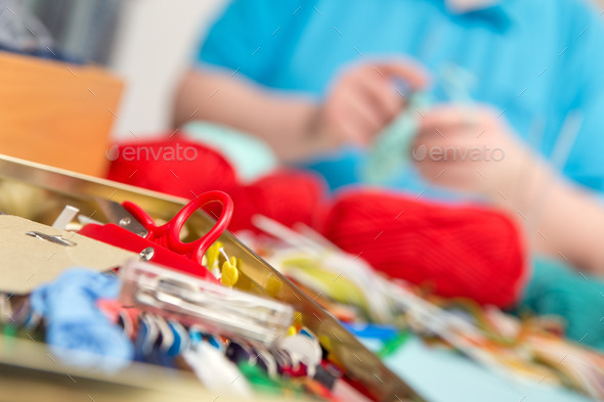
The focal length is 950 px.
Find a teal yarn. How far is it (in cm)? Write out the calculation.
Position in the image: (234, 148)
Edges: (187, 123), (274, 169)
Apparent span = √((274 - 187)² + (169 - 123)²) = 98 px
Real span ≈ 8.8 cm
Depth = focal length × real span / apparent span = 950 × 8.8 / 98 = 85.3 cm
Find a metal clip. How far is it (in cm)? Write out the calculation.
Position in the image: (51, 238)
Edges: (27, 232), (76, 244)
Apparent span = √((76 - 27)² + (244 - 232)²) = 50 px
Real span ≈ 2.1 cm
Depth = focal length × real span / apparent span = 950 × 2.1 / 50 = 39.9 cm
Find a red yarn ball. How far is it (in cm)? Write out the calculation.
Position in the image: (431, 243)
Edges: (329, 213), (523, 272)
Apparent span = √((523 - 329)² + (272 - 213)²) = 203 px
Real span ≈ 14.4 cm
Depth = focal length × real span / apparent span = 950 × 14.4 / 203 = 67.4 cm
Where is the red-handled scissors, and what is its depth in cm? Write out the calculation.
Position in the image: (166, 234)
Edges: (78, 232), (225, 228)
Apparent span = √((225 - 78)² + (232 - 228)²) = 147 px
Real span ≈ 6.5 cm
Depth = focal length × real span / apparent span = 950 × 6.5 / 147 = 42.0 cm
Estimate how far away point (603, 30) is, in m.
1.237
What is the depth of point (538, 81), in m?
1.223
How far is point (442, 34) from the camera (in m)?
1.219
